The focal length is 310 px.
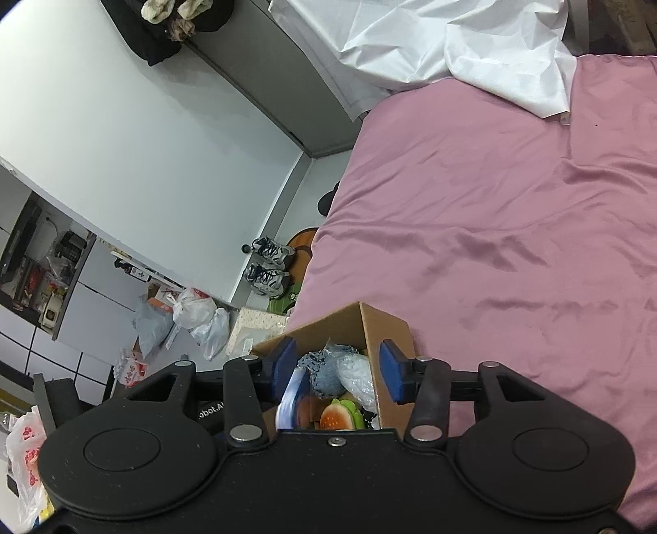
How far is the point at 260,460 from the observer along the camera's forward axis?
0.160ft

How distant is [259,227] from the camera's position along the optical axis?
142.3 cm

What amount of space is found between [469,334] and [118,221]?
3.934 ft

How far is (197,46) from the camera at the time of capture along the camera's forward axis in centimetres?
102.4

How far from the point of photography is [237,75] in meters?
1.179

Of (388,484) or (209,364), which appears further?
(209,364)

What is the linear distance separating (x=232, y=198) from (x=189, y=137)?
0.344m

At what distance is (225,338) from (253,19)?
135.2cm

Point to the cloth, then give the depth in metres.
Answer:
(325, 370), 0.305 metres

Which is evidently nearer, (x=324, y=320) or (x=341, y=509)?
(x=341, y=509)

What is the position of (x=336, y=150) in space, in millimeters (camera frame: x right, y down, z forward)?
(-1, -611, 1479)

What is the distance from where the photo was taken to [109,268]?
5.844ft

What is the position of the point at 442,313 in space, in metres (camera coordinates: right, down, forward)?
(0.107, 0.043, 0.294)

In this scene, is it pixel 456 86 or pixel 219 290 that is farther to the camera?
pixel 219 290

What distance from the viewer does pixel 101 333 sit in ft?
5.737

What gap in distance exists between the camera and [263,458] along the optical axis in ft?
0.162

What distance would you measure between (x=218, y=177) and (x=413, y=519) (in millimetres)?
1398

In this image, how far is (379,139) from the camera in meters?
0.498
